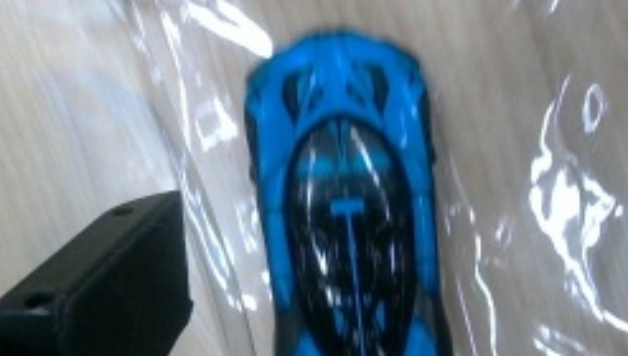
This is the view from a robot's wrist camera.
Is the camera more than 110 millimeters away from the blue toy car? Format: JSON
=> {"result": true}
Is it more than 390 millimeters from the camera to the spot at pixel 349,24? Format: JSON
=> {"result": false}
